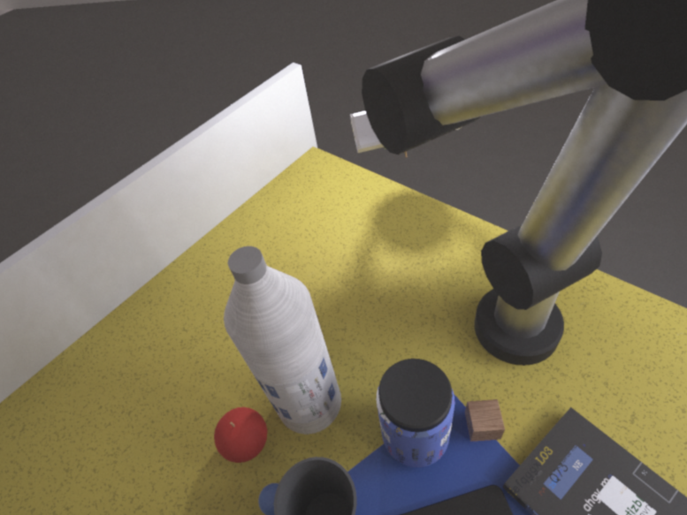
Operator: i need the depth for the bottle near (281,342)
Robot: 0.428 m
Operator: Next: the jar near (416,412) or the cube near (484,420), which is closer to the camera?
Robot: the jar
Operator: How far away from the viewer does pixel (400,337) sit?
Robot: 0.680 m
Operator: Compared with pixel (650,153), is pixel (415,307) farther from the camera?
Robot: yes
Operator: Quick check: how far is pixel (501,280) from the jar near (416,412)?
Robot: 0.185 m
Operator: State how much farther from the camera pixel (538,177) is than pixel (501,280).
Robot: 1.208 m
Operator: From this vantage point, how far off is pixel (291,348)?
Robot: 0.441 m
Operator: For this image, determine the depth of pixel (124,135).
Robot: 2.283 m
